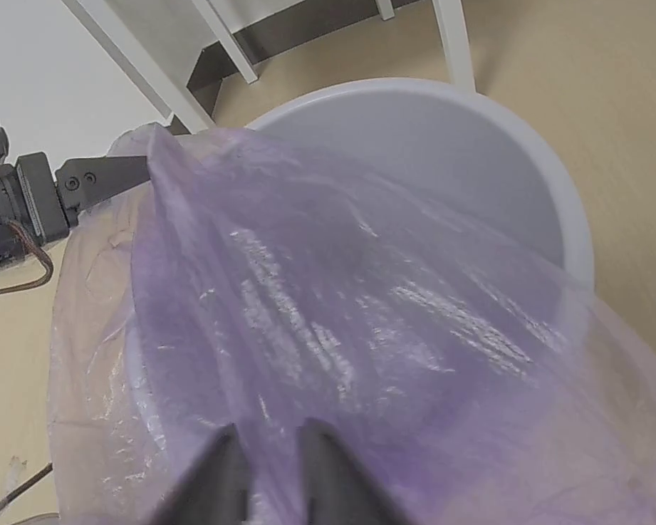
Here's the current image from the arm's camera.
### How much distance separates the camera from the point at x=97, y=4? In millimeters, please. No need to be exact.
272 millimeters

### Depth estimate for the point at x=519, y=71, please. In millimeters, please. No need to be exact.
486 millimeters

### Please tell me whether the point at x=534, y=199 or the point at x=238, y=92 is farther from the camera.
the point at x=238, y=92

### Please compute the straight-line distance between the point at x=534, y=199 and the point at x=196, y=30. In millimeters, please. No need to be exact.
834 millimeters

